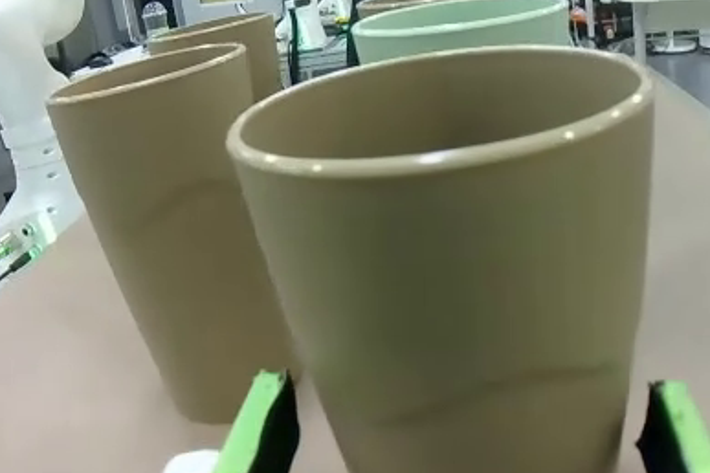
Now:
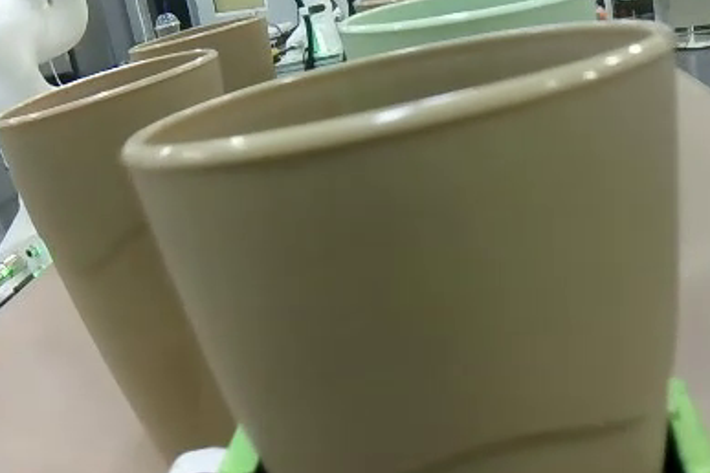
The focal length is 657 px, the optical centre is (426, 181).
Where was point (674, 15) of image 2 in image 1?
[653, 20]
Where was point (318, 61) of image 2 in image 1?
[302, 54]
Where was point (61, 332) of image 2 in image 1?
[69, 303]
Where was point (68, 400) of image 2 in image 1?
[81, 363]
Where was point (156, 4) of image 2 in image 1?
out of view
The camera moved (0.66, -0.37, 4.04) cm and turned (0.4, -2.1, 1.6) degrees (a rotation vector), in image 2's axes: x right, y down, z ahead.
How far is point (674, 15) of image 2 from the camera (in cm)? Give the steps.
Match in image 1: (653, 20)
Lens distortion: too large to triangulate
Depth ≈ 150.2 cm
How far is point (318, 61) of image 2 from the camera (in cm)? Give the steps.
Match in image 1: (302, 54)
Lens distortion: small
Without the rotation = (302, 54) rotated by (-0.4, 2.1, -1.6) degrees = (324, 63)
Parallax in x = 324 − 318 = 6 px, too small to triangulate
Depth ≈ 222.4 cm
